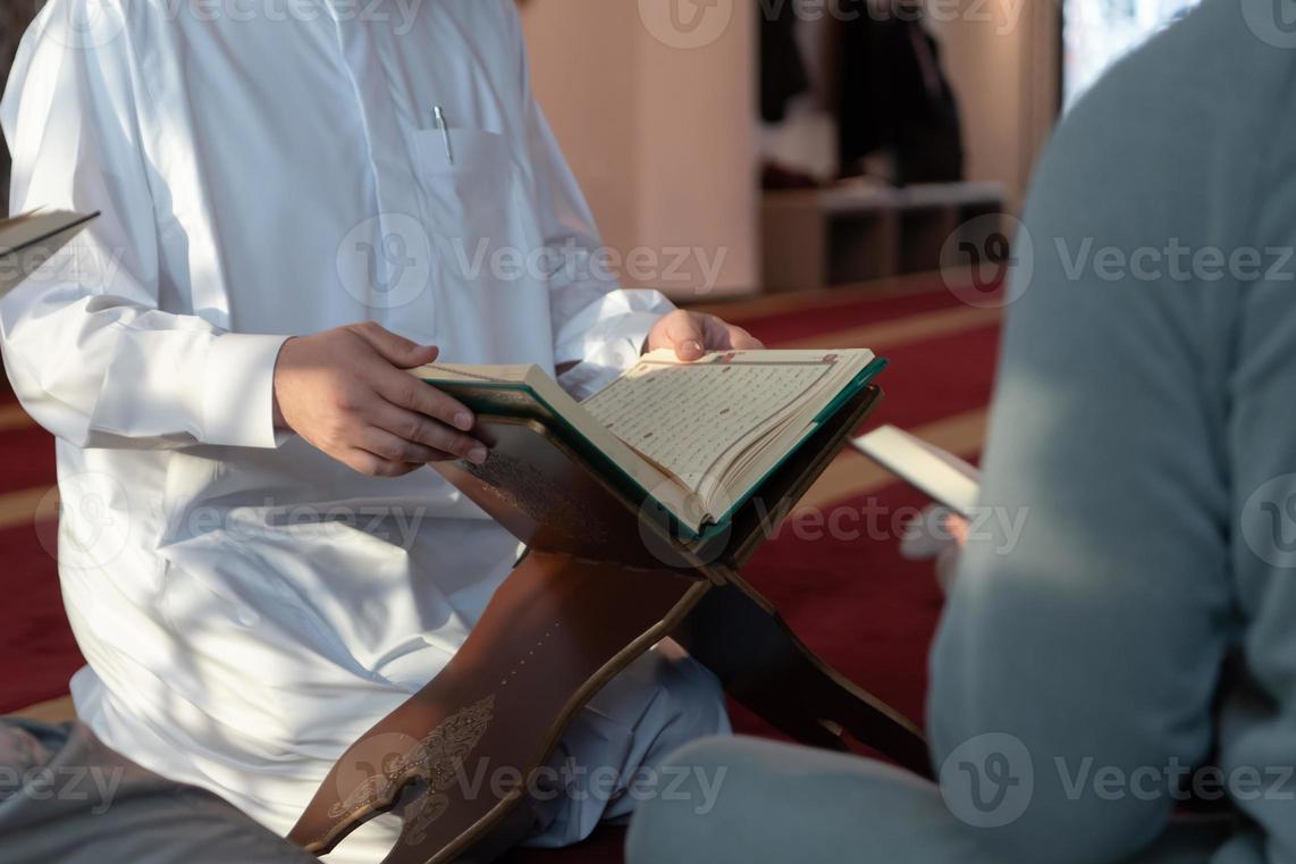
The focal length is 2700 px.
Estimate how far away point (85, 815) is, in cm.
130.4
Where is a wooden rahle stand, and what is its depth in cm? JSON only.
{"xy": [585, 646], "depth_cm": 163.8}
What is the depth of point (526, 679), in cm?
164.8
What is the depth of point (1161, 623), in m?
1.107
